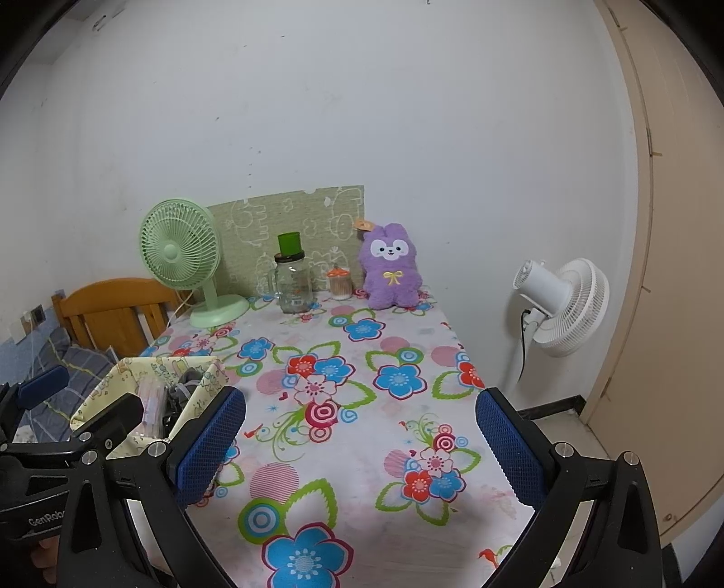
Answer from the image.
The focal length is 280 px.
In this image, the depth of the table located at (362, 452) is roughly 29 centimeters.
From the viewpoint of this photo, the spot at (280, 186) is 66 centimeters away.
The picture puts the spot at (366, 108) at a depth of 57 centimeters.
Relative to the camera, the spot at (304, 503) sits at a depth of 23 centimeters.
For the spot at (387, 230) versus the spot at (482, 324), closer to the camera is the spot at (387, 230).
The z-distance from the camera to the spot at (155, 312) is 76 centimeters.
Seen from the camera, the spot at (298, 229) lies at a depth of 71 centimeters.
